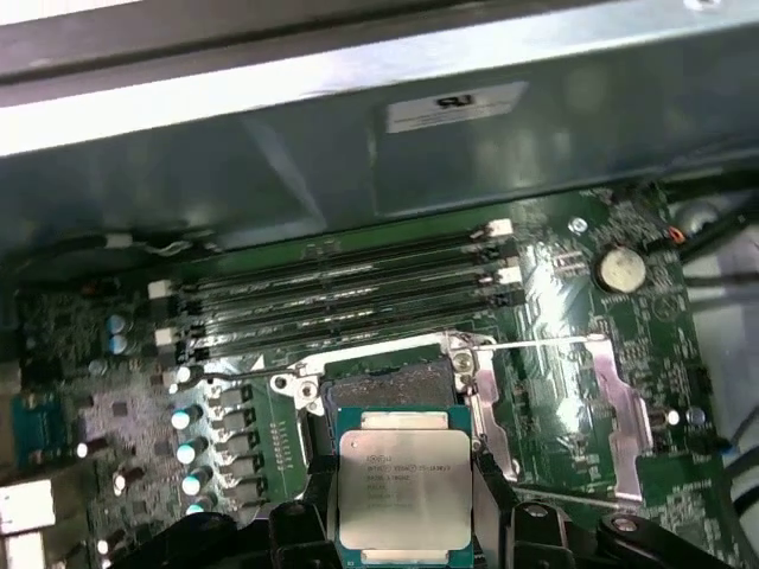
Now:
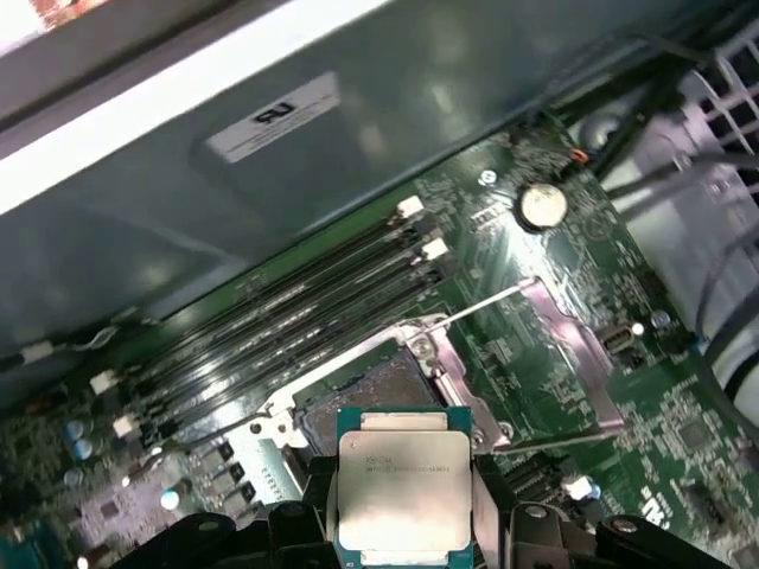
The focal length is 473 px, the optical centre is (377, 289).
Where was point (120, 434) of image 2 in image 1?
[158, 343]
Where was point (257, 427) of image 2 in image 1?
[283, 382]
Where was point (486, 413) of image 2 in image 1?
[504, 446]
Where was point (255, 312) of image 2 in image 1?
[317, 274]
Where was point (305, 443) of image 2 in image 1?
[322, 413]
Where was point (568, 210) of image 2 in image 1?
[644, 282]
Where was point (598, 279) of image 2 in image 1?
[649, 356]
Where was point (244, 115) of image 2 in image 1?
[435, 94]
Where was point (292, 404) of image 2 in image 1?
[322, 372]
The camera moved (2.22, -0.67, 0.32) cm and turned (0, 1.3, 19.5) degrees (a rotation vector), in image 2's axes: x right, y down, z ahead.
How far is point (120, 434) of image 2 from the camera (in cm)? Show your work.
In image 1: (158, 343)
Lens distortion: small
Without the rotation = (158, 343) rotated by (0, -1.3, -19.5) degrees = (176, 416)
Disparity in x = 176 - 120 = 56 px
Pixels from centre = 176 - 377 = -201 px
Depth = (focal length × move right - pixels from centre × move ahead) / disparity = (473 × 2.22 - (-201) × 0.32) / 56 = (1050.06 - (-64.32)) / 56 = 1114.38 / 56 = 19.9 cm
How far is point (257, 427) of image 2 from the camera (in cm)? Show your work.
In image 1: (283, 382)
Lens distortion: small
Without the rotation = (283, 382) rotated by (0, -1.3, -19.5) degrees = (309, 410)
Disparity in x = 309 - 257 = 52 px
Pixels from centre = 309 - 377 = -68 px
Depth = (focal length × move right - pixels from centre × move ahead) / disparity = (473 × 2.22 - (-68) × 0.32) / 52 = (1050.06 - (-21.76)) / 52 = 1071.82 / 52 = 20.6 cm
